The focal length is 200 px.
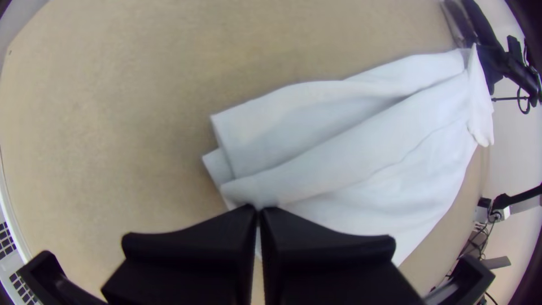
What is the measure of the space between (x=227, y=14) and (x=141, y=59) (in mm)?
67

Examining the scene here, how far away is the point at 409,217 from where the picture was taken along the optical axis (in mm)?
152

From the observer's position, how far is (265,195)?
0.106 metres

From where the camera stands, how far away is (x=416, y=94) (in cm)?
13.1

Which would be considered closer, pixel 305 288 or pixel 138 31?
pixel 305 288

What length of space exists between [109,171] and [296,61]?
0.148 metres

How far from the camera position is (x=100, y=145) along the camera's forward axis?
99 millimetres

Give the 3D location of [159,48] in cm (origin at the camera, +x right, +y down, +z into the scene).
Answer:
(-6.5, -7.2, 10.3)

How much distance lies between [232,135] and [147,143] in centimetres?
5.4

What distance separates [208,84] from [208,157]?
0.045m

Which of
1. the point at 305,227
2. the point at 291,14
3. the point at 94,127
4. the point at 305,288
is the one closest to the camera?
the point at 305,288

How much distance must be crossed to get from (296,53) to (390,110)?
0.278 ft

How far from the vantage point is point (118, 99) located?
0.100m

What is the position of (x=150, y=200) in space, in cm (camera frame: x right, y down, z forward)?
(-6.8, 2.8, 10.9)

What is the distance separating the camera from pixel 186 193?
113 millimetres

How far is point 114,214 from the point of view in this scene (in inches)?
4.06

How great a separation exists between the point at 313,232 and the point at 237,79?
0.098 m

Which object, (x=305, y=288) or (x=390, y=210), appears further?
(x=390, y=210)

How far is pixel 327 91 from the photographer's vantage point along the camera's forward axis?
0.116 meters

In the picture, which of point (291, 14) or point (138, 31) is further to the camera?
point (291, 14)

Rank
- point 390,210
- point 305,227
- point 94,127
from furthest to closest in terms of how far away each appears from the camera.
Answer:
point 390,210 > point 94,127 > point 305,227

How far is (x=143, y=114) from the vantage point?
4.13 inches

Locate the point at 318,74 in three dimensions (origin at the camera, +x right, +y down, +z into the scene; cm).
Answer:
(4.4, -5.9, 12.7)
